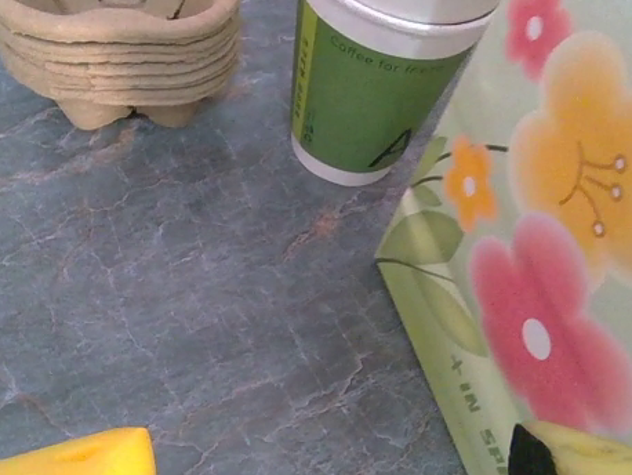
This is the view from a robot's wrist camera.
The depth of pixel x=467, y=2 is 192 millimeters.
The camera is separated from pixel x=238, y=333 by 237 millimeters.
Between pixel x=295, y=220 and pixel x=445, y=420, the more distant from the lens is pixel x=295, y=220.
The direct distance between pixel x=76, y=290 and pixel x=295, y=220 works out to 107 millimeters.
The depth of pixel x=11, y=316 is 222 millimeters.
